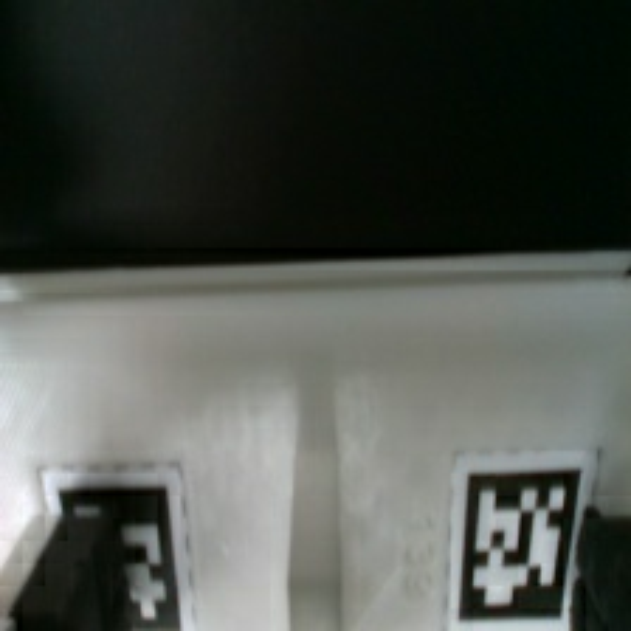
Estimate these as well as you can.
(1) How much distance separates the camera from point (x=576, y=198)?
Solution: 8.1 cm.
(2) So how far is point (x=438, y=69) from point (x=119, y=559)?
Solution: 7.1 cm.
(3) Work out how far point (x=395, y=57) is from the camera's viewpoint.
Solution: 7.6 cm.
